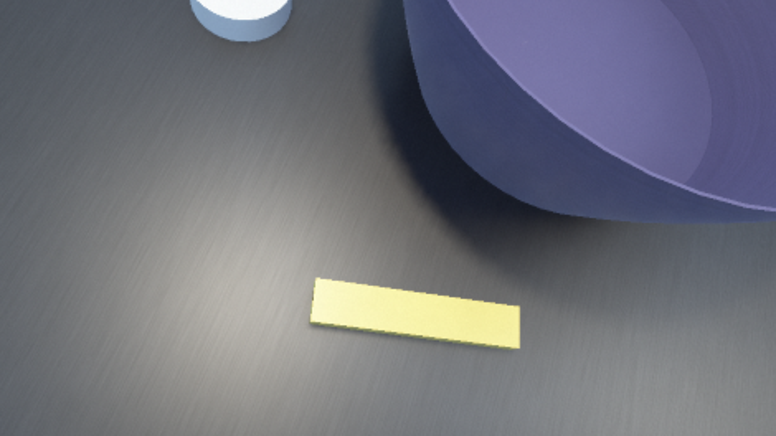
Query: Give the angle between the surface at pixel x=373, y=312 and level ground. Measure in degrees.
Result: Around 0°.
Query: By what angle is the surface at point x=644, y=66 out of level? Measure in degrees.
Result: Around 0°.
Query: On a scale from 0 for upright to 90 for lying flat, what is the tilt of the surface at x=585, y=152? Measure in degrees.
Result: Around 11°.
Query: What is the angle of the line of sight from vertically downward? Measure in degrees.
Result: Around 25°.
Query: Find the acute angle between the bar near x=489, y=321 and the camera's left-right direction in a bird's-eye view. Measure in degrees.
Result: Around 4°.
